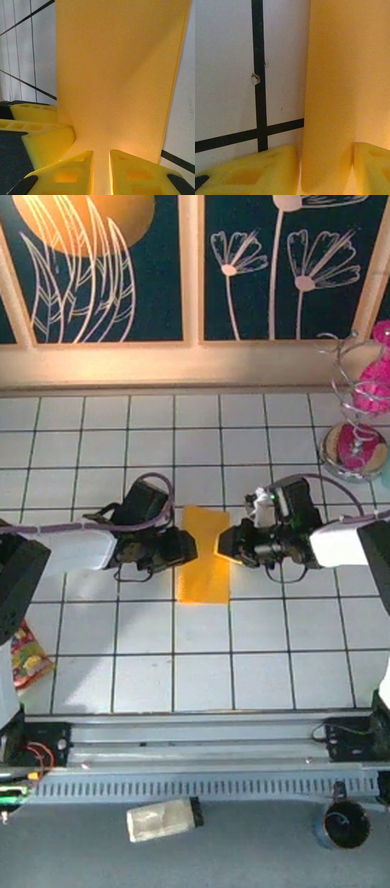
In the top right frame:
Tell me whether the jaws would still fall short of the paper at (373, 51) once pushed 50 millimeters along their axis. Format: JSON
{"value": false}
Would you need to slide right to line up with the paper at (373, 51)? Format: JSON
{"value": true}
